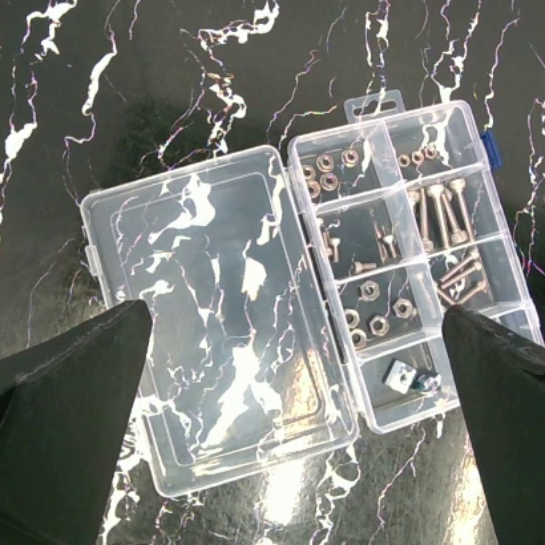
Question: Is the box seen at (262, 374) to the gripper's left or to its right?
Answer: left

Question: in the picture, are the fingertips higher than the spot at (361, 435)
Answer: Yes

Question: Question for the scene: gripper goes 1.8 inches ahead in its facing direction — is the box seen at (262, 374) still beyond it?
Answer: Yes

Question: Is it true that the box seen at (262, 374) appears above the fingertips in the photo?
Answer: No

